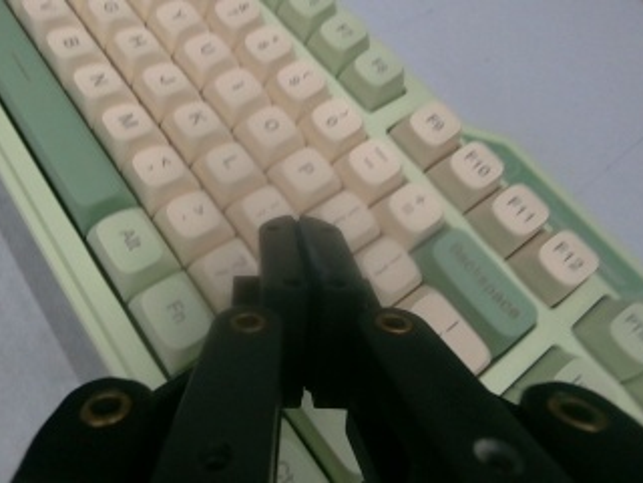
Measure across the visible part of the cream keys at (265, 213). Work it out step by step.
True span ≈ 1.7 cm
Endpoints: (239, 233), (284, 199)
Span in pixels = sqrt((284 - 239)^2 + (233 - 199)^2) = 56 px
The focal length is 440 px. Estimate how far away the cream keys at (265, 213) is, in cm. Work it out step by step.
Depth = focal length * true span / span in pixels = 440 * 1.7 / 56 = 13.4 cm
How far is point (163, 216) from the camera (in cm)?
12.3
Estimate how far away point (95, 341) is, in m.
0.114
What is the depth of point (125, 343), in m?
0.113
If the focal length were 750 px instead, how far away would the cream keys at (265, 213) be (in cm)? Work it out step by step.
Depth = focal length * true span / span in pixels = 750 * 1.7 / 56 = 22.8 cm
